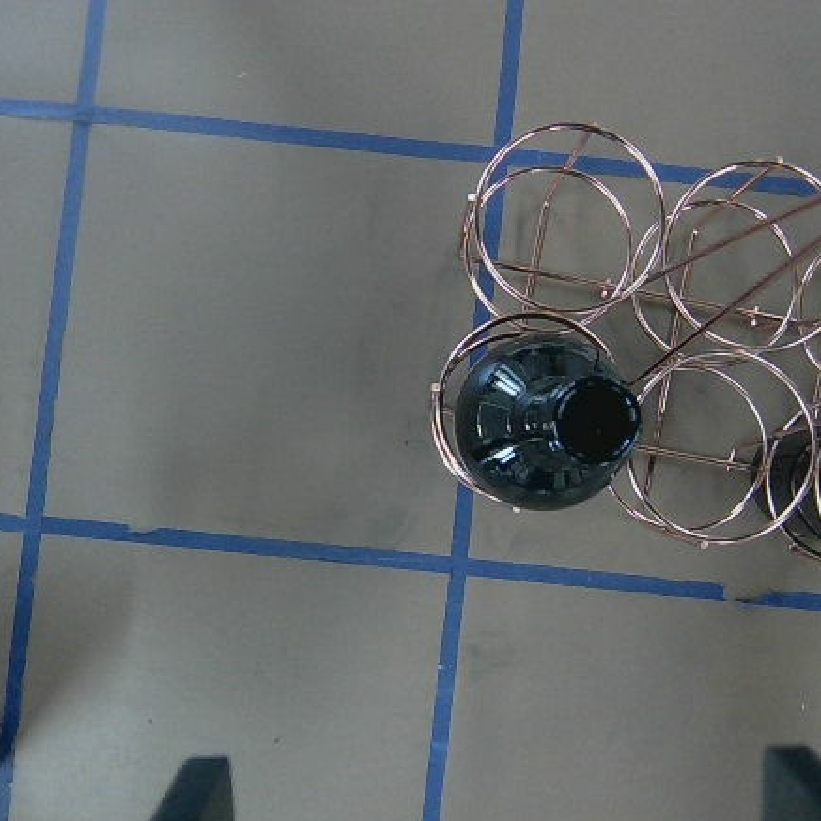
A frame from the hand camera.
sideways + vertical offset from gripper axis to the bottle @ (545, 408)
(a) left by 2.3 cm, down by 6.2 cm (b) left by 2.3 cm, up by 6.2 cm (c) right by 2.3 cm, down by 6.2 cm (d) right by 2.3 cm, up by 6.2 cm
d
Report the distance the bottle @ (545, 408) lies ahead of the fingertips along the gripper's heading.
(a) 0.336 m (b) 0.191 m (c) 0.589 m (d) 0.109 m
d
